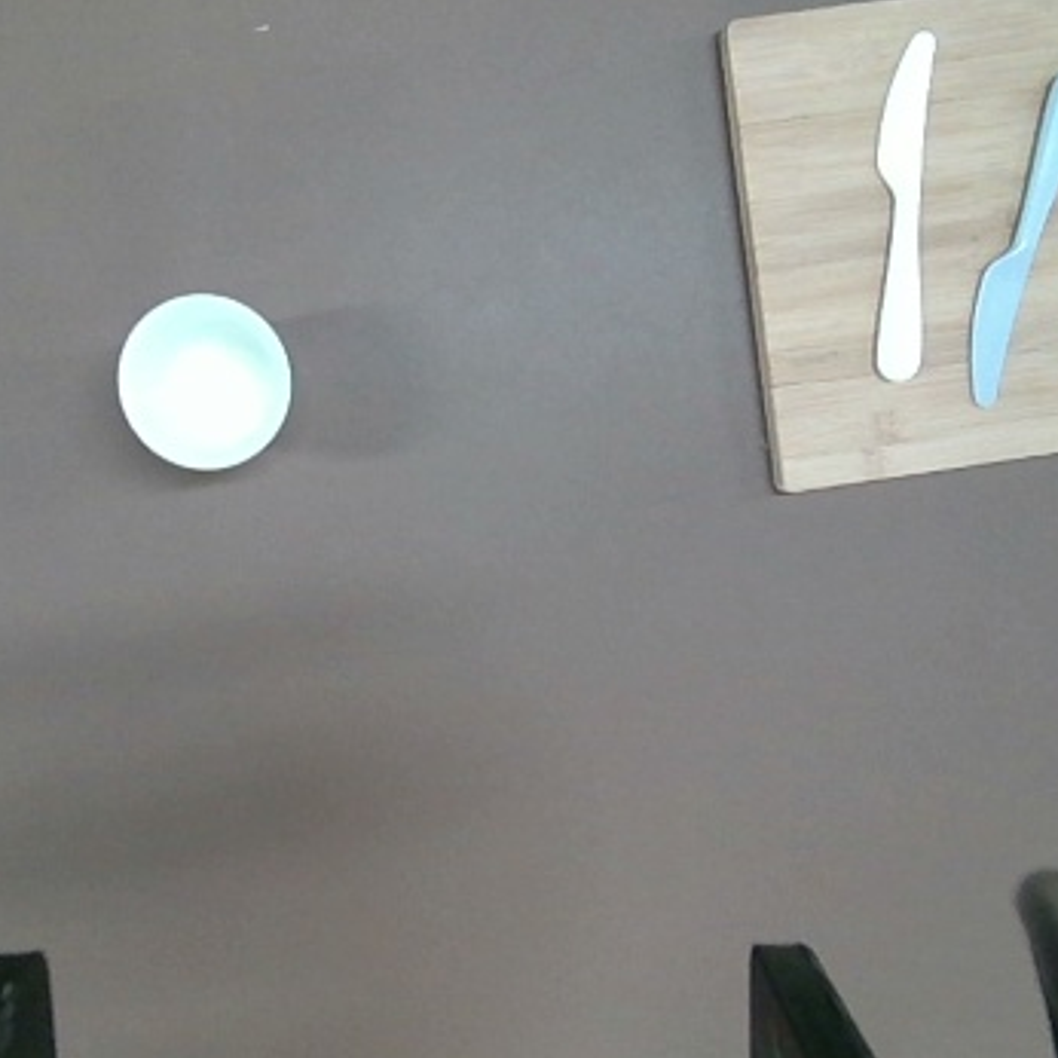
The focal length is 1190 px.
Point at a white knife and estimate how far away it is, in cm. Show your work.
Location: (903, 129)
Edges: (895, 380), (908, 41)
Apparent size = √((908 − 895)² + (380 − 41)²) = 339 px
Actual size ≈ 16.8 cm
Distance = focal length × actual size ÷ apparent size = 1190 × 16.8 ÷ 339 = 59.0 cm
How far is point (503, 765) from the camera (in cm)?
62.6
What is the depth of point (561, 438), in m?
0.610
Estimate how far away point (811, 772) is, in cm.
63.3
